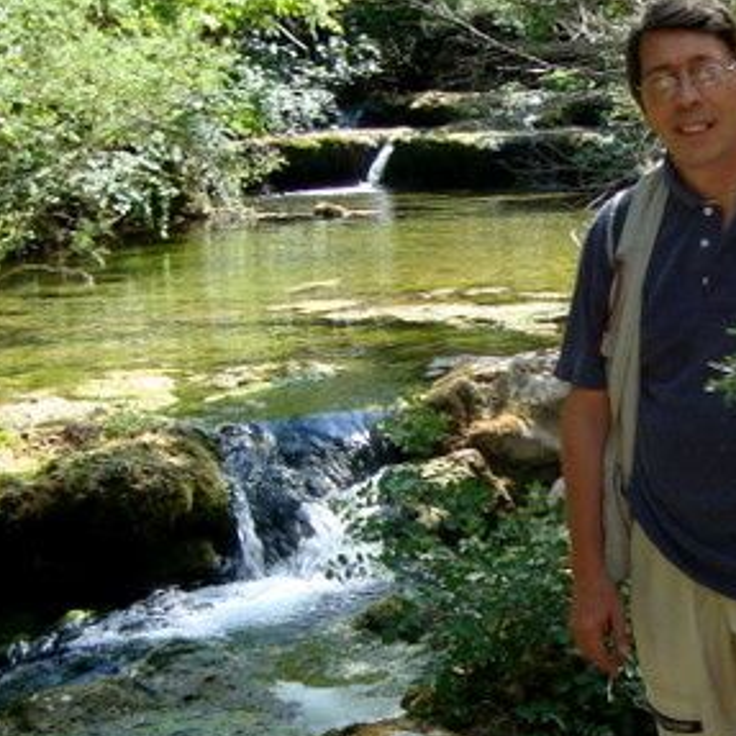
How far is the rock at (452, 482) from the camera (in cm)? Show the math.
Opposite edges: (414, 506), (514, 506)
Physical size ≈ 32.1 cm
Size in the image = 514 − 414 = 100 px
Focal length ≈ 1810 px
Depth = focal length × physical size ÷ size in the image = 1810 × 32.1 ÷ 100 = 581.0 cm
